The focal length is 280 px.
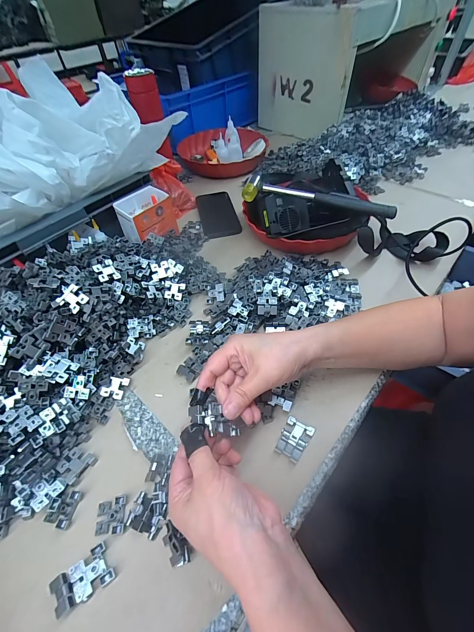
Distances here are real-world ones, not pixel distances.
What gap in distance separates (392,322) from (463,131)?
0.892 m

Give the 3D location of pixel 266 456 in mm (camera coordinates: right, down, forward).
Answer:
(34, 159, 312)

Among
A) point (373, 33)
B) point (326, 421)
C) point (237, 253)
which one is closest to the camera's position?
point (326, 421)

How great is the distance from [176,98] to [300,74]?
362mm

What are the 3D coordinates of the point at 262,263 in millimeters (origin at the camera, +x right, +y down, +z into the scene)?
(46, -93, 493)

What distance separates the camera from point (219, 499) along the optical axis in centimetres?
20.0

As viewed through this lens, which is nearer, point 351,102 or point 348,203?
point 348,203

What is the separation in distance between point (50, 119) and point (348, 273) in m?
0.530

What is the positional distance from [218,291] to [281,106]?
0.786 meters

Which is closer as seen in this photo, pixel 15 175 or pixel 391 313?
pixel 391 313

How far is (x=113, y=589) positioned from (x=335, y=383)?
30.9 centimetres

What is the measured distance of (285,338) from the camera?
28.4cm

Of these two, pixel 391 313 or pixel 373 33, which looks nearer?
pixel 391 313

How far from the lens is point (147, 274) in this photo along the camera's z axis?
45.8 cm

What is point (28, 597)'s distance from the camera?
24.6cm

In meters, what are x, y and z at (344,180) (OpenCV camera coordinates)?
(0.219, -0.275, 0.565)

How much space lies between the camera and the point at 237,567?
179mm

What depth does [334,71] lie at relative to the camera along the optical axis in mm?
766

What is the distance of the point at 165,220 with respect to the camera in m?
0.515

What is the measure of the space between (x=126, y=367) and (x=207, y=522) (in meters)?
0.233

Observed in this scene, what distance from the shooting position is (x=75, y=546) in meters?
0.266

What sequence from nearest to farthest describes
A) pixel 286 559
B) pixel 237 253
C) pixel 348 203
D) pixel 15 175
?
pixel 286 559
pixel 15 175
pixel 348 203
pixel 237 253

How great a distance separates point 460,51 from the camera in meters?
1.218
